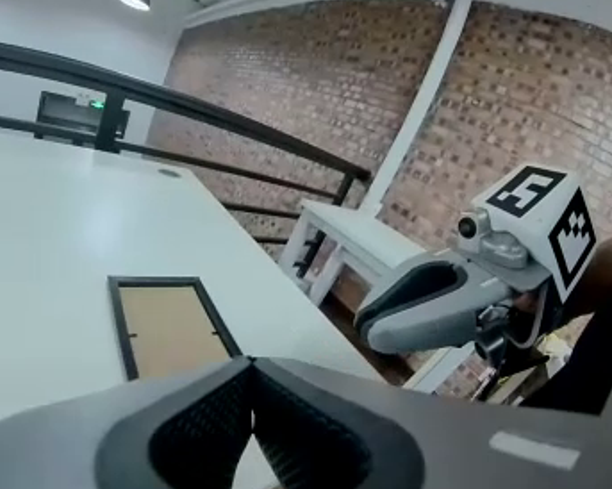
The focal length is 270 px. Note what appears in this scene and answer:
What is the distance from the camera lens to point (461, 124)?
149.9cm

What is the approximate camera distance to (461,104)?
1.487m

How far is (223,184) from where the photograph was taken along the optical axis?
309.8cm

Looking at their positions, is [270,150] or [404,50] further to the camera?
[270,150]

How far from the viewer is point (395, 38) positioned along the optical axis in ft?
5.681

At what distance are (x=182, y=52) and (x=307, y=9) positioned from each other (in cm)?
354.2

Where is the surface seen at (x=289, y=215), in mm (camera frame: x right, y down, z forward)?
(-92, -173, 1567)

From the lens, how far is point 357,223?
47.56 inches

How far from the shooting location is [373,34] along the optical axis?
1.842 meters

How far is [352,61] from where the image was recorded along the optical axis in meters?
1.981

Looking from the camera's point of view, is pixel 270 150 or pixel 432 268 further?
pixel 270 150

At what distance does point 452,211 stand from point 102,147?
5.813 ft

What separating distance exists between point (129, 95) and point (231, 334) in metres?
0.847

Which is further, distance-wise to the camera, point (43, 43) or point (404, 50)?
point (43, 43)

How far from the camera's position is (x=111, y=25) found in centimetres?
304.3

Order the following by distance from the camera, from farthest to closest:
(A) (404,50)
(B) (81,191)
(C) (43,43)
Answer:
(C) (43,43) > (A) (404,50) > (B) (81,191)

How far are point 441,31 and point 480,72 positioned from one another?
0.447 m

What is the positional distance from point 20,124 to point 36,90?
5.038 meters

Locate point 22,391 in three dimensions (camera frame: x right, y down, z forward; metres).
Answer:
(-0.196, 0.113, 0.114)

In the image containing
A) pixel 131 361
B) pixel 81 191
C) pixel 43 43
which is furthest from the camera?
pixel 43 43

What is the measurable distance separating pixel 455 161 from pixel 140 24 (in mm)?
5510

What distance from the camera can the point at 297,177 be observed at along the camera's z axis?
7.754 feet

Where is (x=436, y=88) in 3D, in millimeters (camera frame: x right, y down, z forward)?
(819, -921, 1448)
